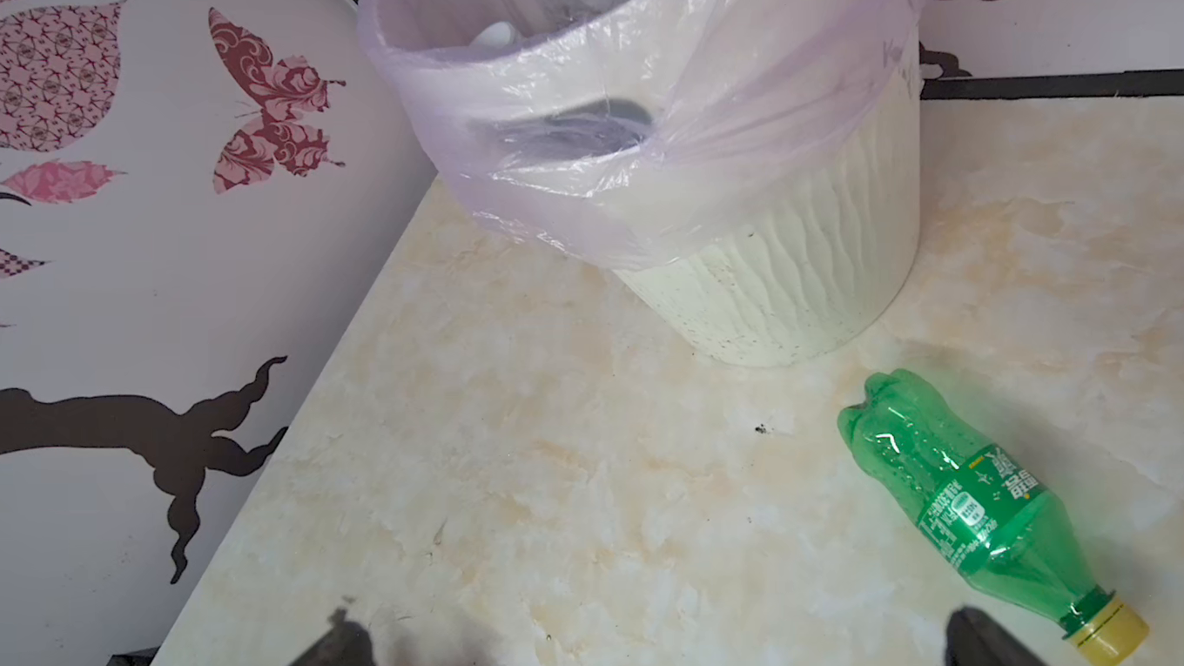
Input: Suppose two grippers wait at opposite side edges of the image. Which one, left or right, has the shorter reach to the shiny green plastic bottle at (976, 512)?
a: right b: left
Output: a
Input: To bring the ribbed matt plastic bin at (796, 268) to the middle of the view, should the viewport pan right or left?
a: right b: left
Output: a
Input: Suppose the lens faces south horizontally: is the ribbed matt plastic bin at (796, 268) more to the east or west of the image centre?
a: east b: west
Output: b
